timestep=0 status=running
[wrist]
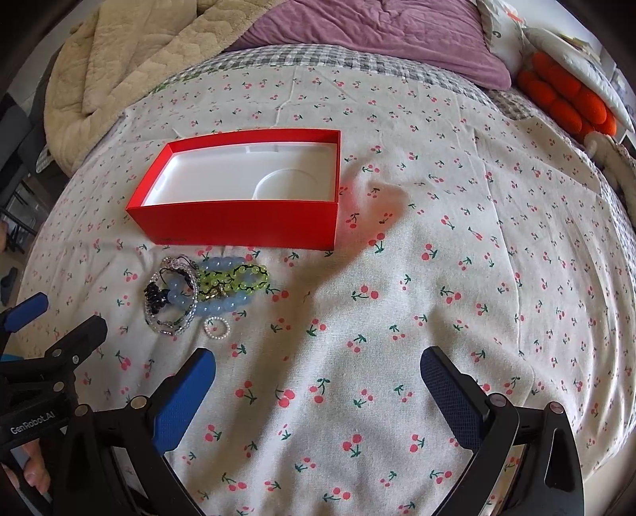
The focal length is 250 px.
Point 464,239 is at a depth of 185 millimeters.
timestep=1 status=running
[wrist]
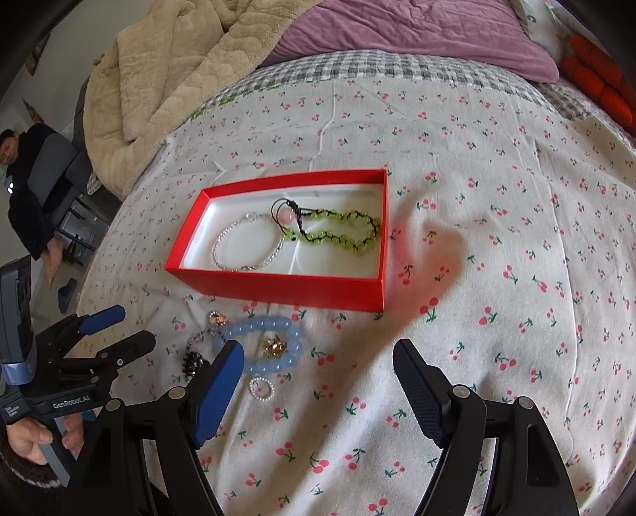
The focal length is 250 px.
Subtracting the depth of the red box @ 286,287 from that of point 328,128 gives 111 millimeters.
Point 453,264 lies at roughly 160 millimeters from the camera.
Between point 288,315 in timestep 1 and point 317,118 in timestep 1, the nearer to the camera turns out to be point 288,315 in timestep 1.
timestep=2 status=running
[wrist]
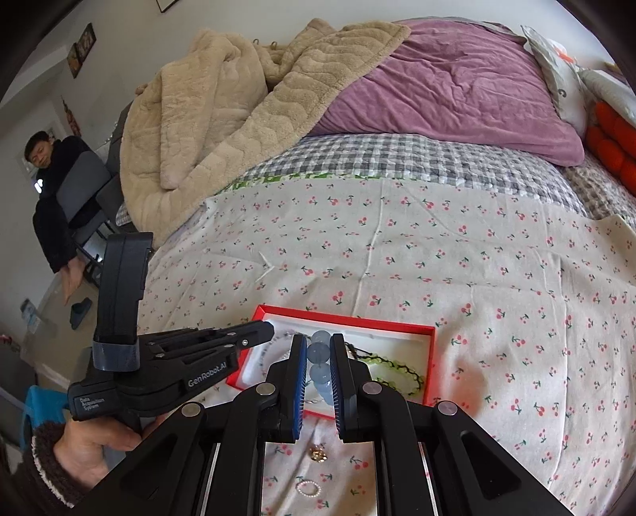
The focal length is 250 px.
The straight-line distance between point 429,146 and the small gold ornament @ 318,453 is 558 millimeters.
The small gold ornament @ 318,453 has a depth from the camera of 194 millimeters.
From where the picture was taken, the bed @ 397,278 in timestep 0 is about 179 millimeters away.
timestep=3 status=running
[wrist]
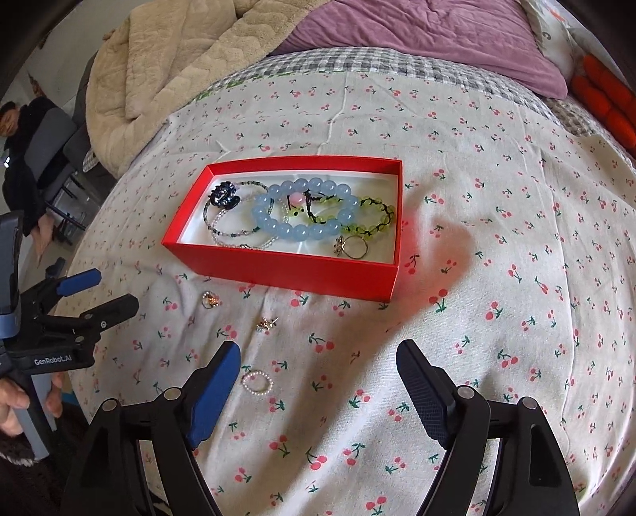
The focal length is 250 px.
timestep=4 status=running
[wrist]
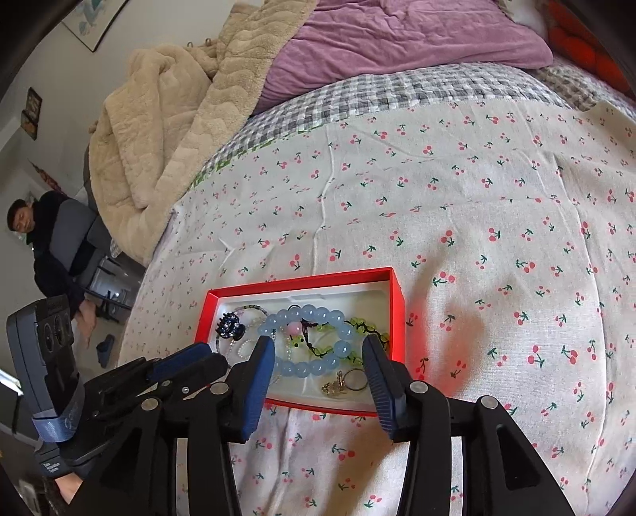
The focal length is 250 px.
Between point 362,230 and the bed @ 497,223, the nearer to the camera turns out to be the bed @ 497,223.
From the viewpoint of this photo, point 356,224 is 241 millimeters away.
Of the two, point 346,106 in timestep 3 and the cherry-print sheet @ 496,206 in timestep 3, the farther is point 346,106 in timestep 3.
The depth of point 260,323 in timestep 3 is 185 millimeters.
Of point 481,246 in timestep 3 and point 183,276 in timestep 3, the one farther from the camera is point 183,276 in timestep 3.
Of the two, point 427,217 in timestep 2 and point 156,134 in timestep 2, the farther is point 156,134 in timestep 2.
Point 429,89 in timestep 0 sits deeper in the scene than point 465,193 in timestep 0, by 64 millimeters.
